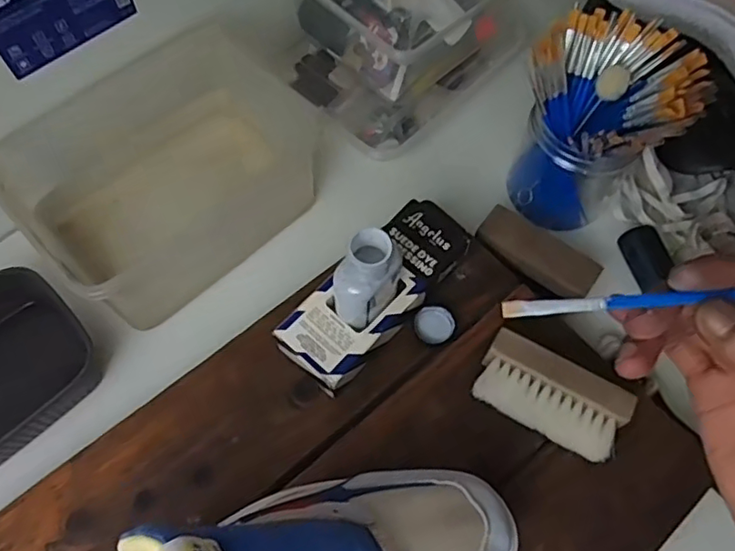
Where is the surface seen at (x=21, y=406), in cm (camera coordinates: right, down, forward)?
(-25.9, 9.8, 44.7)

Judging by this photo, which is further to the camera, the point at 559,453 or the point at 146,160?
the point at 146,160

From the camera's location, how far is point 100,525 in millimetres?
370

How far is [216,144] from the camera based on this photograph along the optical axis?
526 millimetres

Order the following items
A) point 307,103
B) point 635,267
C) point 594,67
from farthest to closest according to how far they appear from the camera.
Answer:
point 307,103
point 635,267
point 594,67

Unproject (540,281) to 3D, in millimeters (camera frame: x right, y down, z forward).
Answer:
(132, 5, 455)

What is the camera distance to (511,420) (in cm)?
39.7

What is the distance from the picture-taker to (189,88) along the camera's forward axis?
0.513 meters

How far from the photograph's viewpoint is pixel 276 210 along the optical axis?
1.719ft

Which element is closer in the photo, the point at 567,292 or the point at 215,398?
the point at 215,398

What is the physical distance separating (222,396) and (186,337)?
112mm

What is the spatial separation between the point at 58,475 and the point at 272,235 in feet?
0.785

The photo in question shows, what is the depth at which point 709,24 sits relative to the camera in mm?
478

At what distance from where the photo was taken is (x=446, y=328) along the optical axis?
423mm

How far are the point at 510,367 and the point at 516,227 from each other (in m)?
0.127

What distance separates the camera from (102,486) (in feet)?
1.239

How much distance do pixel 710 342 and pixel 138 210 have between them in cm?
42.8

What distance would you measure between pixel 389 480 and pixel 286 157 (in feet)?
1.031

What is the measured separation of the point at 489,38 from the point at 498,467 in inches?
15.47

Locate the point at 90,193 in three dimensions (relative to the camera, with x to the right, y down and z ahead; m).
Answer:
(-0.225, -0.067, 0.484)

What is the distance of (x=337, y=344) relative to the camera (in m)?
0.385

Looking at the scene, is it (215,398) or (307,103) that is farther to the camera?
(307,103)

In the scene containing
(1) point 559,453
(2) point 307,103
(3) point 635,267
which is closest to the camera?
(1) point 559,453
